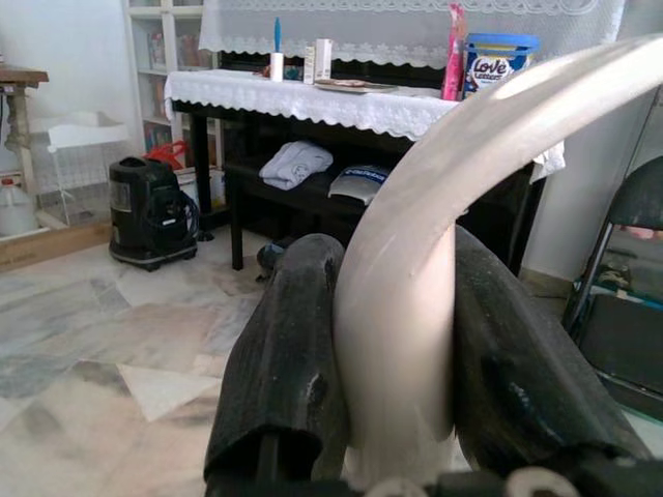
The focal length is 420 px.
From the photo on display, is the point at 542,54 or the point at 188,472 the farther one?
the point at 542,54

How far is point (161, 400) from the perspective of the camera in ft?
3.51

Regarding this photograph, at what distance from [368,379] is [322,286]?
0.02 metres

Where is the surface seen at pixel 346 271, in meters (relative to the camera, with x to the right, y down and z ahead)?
(0.001, 0.005, 0.067)

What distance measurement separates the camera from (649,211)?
0.92 m

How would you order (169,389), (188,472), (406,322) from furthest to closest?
(169,389) > (188,472) > (406,322)

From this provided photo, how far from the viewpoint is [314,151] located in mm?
1439

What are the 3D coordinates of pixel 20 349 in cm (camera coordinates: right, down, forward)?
(-92.1, 32.1, 117.7)

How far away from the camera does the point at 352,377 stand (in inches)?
2.58

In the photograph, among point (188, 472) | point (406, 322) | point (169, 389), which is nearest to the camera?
point (406, 322)

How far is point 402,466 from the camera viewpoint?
0.223 ft

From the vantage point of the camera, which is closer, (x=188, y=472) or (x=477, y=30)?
(x=188, y=472)

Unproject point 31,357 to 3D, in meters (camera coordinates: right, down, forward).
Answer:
(-0.871, 0.338, 1.153)

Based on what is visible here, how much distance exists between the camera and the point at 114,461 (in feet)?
3.00

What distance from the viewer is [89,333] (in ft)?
4.15

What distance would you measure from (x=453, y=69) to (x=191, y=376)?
1.15 m

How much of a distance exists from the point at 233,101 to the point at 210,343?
33.76 inches

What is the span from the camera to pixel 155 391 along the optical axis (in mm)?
1091

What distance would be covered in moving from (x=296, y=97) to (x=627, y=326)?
1.11m

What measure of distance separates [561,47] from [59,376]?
5.558 feet

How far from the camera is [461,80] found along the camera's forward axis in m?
1.21

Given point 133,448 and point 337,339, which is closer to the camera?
point 337,339

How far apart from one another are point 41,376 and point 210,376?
1.460 ft
